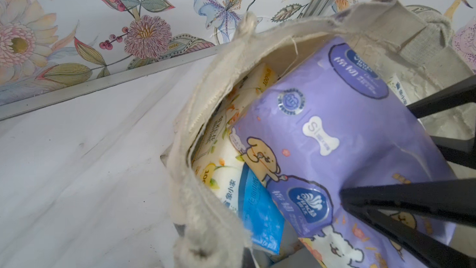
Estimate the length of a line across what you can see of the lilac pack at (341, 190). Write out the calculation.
True size ≈ 10.2 cm
Edge pixels: (294, 228), (422, 127)
Size in pixels = √((422 − 294)² + (228 − 127)²) = 163 px
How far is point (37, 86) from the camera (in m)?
0.34
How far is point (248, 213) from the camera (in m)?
0.14
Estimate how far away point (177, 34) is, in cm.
42.7
